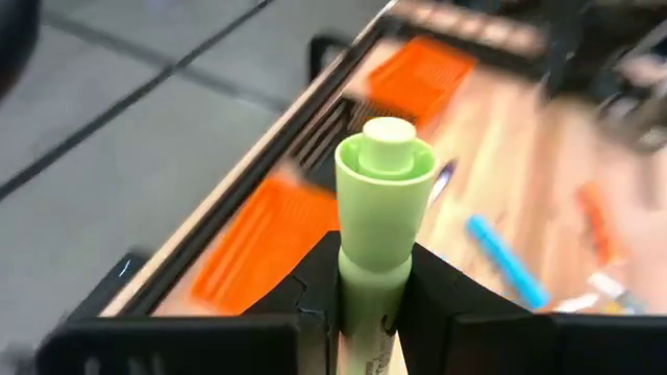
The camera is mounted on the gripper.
Compare the depth of pixel x=150, y=151 and pixel x=201, y=39; which is closer to the camera? Answer in JSON.
Answer:
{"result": "pixel x=150, y=151"}
Say the depth of pixel x=101, y=64. Measure in cm. Answer in JSON.
Answer:
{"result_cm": 205}
Pixel x=462, y=50 is how far from the camera? Measure in cm. Answer in JSON.
Answer:
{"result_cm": 64}
What's the 3D distance pixel x=462, y=50 to pixel x=201, y=39? Measure in cm. Answer in JSON.
Answer:
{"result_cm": 214}
Distance from camera to pixel x=288, y=49: does it exceed 140 centimetres? Answer in JSON.
Answer:
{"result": true}
